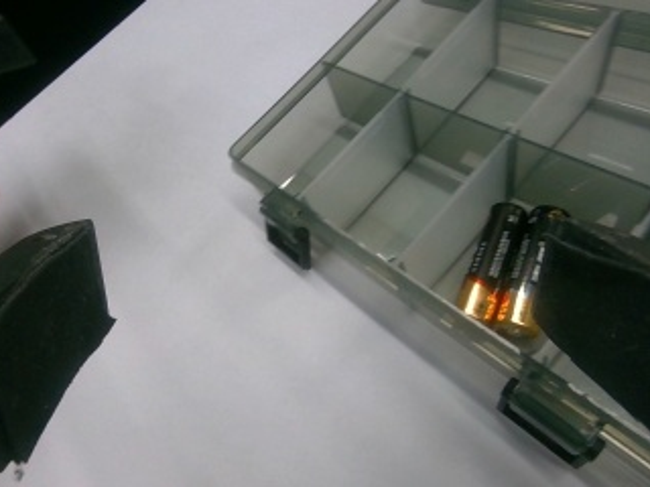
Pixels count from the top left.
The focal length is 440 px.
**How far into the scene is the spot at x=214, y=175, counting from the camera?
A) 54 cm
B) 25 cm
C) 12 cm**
B

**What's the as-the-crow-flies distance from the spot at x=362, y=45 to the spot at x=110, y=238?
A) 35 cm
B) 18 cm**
B

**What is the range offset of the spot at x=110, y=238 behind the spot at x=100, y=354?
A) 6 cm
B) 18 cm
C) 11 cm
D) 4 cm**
D

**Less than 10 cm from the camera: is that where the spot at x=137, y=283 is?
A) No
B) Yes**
A

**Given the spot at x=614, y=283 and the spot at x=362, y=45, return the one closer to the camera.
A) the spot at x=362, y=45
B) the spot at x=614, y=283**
B

